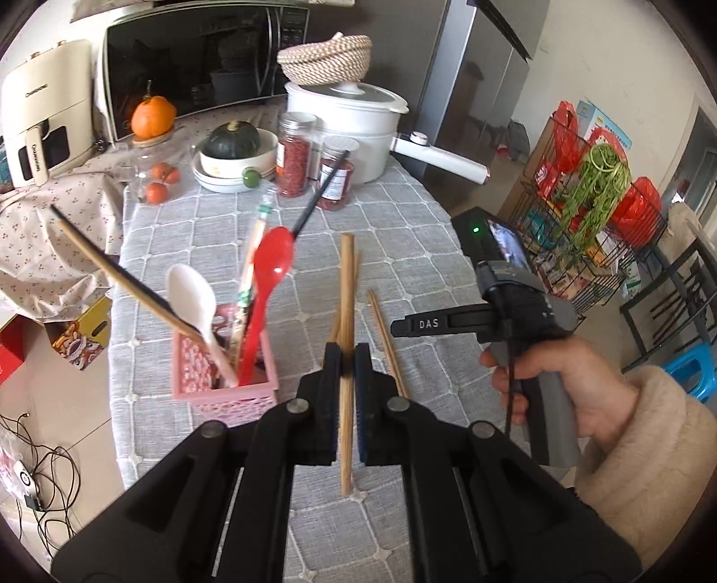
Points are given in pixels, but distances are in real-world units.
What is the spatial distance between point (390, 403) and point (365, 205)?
0.44 metres

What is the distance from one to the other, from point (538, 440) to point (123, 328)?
0.43 metres

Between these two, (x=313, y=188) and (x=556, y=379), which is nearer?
(x=556, y=379)

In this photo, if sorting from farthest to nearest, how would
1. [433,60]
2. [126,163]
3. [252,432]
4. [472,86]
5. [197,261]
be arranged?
[472,86] > [433,60] > [126,163] > [197,261] > [252,432]

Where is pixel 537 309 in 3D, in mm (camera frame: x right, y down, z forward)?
(119, 17, 141)

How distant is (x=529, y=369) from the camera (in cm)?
14.5

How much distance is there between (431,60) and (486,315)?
24.28 inches

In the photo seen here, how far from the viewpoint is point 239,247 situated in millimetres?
370

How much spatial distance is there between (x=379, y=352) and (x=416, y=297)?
0.10m

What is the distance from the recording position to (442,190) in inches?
33.90

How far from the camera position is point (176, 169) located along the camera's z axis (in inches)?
17.13

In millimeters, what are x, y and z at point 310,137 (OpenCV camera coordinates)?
(-57, -232, 396)

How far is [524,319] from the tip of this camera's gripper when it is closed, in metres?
0.11

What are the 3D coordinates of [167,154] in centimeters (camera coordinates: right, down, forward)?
(-31.7, -22.6, 37.4)

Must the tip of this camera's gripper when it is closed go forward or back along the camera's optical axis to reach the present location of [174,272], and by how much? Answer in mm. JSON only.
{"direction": "forward", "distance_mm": 35}

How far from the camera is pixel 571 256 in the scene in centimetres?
40.9

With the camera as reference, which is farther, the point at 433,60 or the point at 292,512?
the point at 433,60

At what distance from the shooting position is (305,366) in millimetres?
282

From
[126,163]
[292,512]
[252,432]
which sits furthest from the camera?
[126,163]

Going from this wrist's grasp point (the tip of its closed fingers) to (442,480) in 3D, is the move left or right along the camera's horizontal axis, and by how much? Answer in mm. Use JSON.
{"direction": "right", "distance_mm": 22}

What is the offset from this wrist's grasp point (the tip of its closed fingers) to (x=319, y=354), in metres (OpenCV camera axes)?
(-0.029, 0.045, 0.163)

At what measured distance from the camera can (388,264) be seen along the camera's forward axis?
400 millimetres

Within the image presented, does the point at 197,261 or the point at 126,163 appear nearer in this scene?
the point at 197,261

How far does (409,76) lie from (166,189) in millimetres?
592

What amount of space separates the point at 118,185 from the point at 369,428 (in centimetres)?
61.2

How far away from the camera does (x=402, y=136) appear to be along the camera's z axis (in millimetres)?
484

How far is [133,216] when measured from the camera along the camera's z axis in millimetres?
376
